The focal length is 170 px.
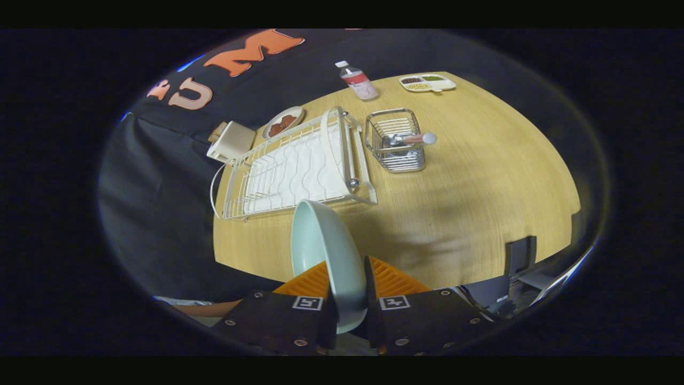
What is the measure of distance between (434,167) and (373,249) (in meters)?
0.21

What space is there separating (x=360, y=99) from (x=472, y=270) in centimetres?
53.8

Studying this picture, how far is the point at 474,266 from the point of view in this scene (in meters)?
0.22

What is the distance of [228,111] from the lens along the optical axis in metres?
0.60

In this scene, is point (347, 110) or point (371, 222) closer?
point (371, 222)

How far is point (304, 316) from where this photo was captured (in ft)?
0.20

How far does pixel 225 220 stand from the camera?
58.1 cm

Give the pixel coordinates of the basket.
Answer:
(396,140)

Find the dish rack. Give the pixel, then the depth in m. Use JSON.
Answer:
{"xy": [294, 166], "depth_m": 0.452}

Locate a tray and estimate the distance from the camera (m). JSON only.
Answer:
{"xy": [426, 82], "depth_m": 0.336}

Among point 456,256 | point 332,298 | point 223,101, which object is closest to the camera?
point 332,298

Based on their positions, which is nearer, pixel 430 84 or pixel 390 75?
pixel 430 84

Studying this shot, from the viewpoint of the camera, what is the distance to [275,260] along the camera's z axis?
39.5cm

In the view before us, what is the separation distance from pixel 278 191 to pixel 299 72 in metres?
0.52

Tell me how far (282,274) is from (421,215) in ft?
1.14

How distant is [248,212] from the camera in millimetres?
496

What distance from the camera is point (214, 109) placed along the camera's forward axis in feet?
1.83

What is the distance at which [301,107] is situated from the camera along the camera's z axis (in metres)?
0.53

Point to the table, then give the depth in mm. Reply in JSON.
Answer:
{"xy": [480, 187], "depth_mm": 250}

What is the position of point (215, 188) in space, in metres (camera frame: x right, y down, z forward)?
(-0.842, -0.081, 0.886)

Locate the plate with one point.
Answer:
(326,251)

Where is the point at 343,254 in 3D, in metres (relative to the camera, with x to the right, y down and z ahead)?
(-0.002, 0.043, 0.113)

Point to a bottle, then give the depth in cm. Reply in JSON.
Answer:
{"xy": [357, 80], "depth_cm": 35.1}
